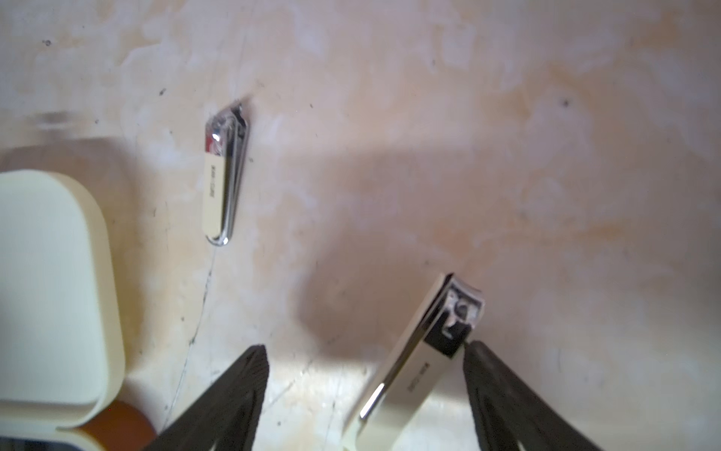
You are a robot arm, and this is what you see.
Compared with the jaws, the lid at x=61, y=339 is off to the left.
In the pointing direction, the distance still to close between the jaws and the lid at x=61, y=339 is 1.2in.
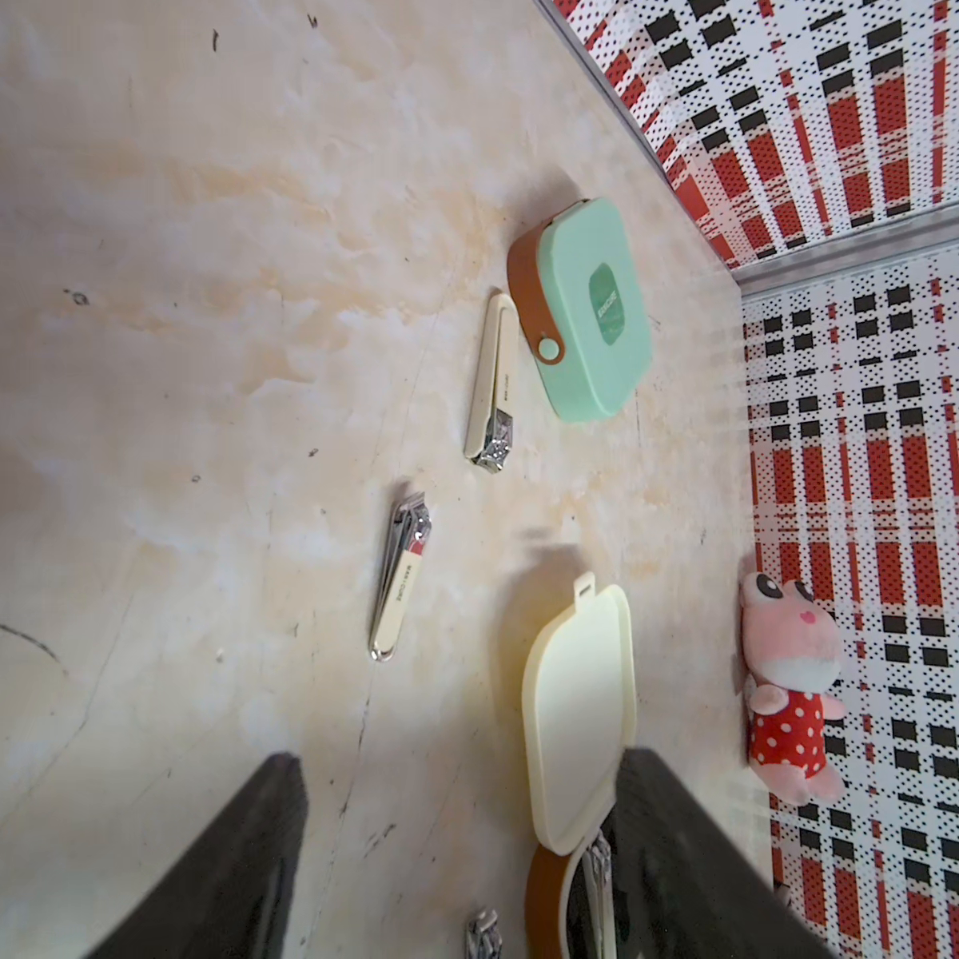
Compared with the jaws, the lid at x=581, y=684 is off to the right.
In the pointing direction, the distance still to close between the jaws and the lid at x=581, y=684 is 6.3in.
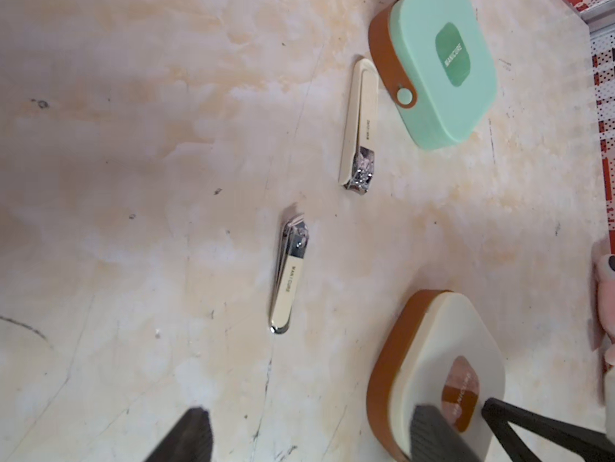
Compared with the jaws, the small clipper at x=357, y=153 is off to the right.
In the pointing direction, the distance still to close between the jaws and the lid at x=437, y=38 is 9.0in.
